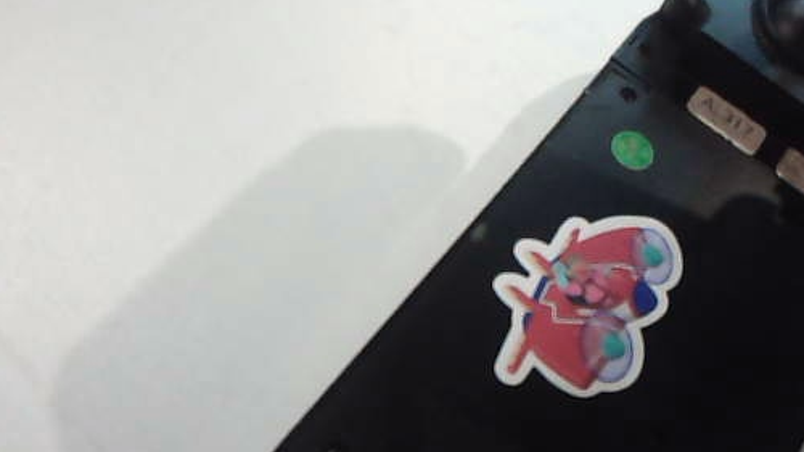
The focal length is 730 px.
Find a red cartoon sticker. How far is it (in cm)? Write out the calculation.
Location: (586, 304)
Edge pixels: (507, 306), (666, 306)
Size in pixels = 666 - 507 = 159 px
Actual size ≈ 3.3 cm
Depth = focal length * actual size / size in pixels = 730 * 3.3 / 159 = 15.2 cm
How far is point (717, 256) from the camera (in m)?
0.15
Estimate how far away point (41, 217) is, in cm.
14.7
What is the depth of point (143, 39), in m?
0.17
